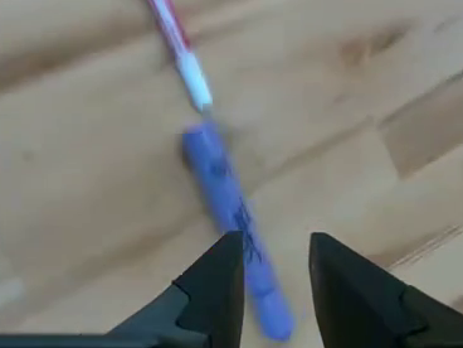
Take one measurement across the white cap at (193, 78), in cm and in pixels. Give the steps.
Actual size ≈ 3.0 cm
Edge pixels: (183, 54), (207, 109)
Size in pixels = √((207 - 183)² + (109 - 54)²) = 60 px
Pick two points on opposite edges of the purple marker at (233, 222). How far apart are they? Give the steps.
Actual size ≈ 12.1 cm
Edge pixels: (195, 127), (282, 340)
Size in pixels = √((282 - 195)² + (340 - 127)²) = 230 px
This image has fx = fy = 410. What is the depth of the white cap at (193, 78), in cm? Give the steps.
Distance from the camera = focal length × actual size / size in pixels = 410 × 3.0 / 60 = 20.5 cm
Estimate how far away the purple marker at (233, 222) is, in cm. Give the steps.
Distance from the camera = focal length × actual size / size in pixels = 410 × 12.1 / 230 = 21.6 cm
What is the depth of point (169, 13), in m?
0.20
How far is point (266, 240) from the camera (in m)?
0.23
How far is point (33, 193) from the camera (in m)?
0.19
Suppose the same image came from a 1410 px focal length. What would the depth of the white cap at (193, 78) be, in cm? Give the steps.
Distance from the camera = focal length × actual size / size in pixels = 1410 × 3.0 / 60 = 70.5 cm
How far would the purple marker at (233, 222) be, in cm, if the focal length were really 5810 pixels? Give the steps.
Distance from the camera = focal length × actual size / size in pixels = 5810 × 12.1 / 230 = 305.7 cm
